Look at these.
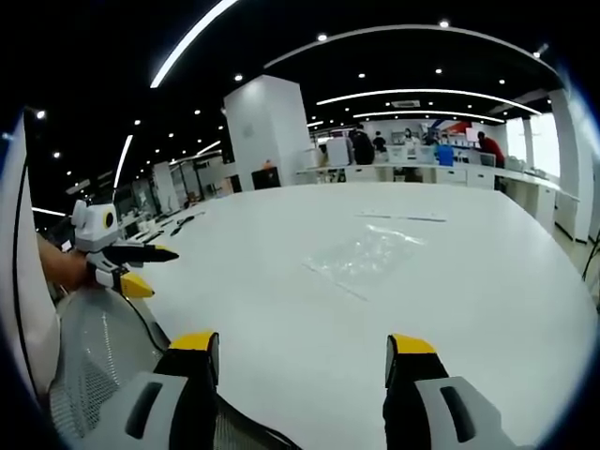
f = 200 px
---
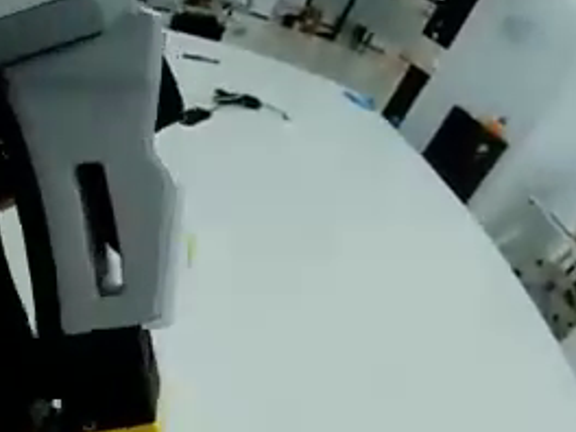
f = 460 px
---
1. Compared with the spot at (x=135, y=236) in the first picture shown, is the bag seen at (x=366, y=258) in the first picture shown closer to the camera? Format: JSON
{"estimate": true}
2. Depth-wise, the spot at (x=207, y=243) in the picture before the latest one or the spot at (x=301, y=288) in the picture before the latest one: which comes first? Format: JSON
{"estimate": "spot at (x=301, y=288) in the picture before the latest one"}
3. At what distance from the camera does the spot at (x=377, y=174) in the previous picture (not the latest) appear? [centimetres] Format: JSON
{"estimate_cm": 236}
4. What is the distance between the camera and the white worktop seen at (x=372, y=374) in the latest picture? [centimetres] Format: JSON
{"estimate_cm": 56}
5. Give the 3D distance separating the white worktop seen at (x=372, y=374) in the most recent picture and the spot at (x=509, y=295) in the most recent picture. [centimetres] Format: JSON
{"estimate_cm": 64}
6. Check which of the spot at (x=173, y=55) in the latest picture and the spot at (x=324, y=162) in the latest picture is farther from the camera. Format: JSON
{"estimate": "spot at (x=173, y=55) in the latest picture"}
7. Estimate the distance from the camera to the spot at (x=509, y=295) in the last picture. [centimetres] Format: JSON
{"estimate_cm": 103}
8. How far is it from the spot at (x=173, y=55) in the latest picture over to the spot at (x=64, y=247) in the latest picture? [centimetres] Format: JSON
{"estimate_cm": 132}
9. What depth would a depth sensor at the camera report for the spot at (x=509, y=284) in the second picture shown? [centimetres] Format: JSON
{"estimate_cm": 108}
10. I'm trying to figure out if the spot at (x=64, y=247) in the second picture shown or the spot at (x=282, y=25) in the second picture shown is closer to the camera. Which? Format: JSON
{"estimate": "spot at (x=64, y=247) in the second picture shown"}
